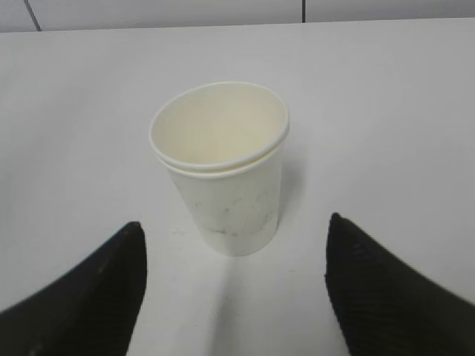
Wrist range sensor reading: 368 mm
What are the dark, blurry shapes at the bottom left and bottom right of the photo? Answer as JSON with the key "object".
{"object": "gripper fingers"}

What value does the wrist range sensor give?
368 mm

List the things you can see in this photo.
A white, cup-shaped object with a cream top, a white table and two dark gripper fingers are in view.

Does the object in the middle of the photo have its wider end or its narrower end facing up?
Its wider end is facing up.

